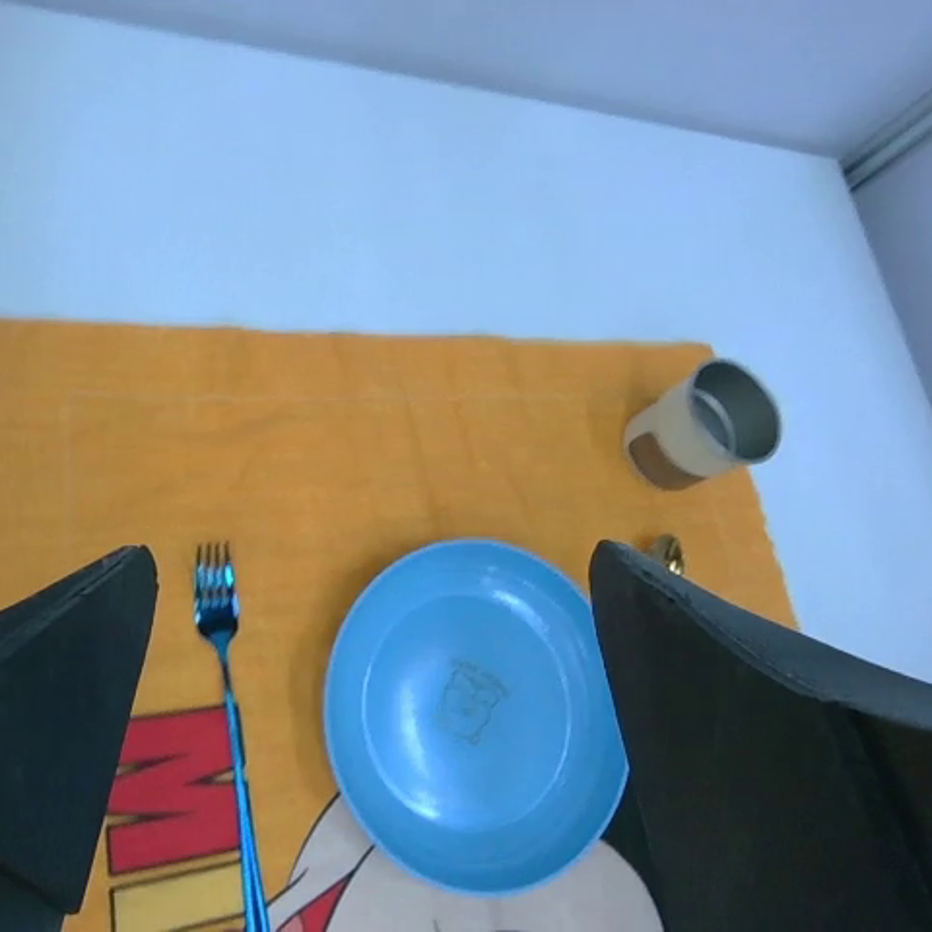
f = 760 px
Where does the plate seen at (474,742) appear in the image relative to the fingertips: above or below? below
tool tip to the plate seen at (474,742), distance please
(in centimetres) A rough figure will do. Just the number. 34
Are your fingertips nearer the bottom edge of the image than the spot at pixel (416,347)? yes
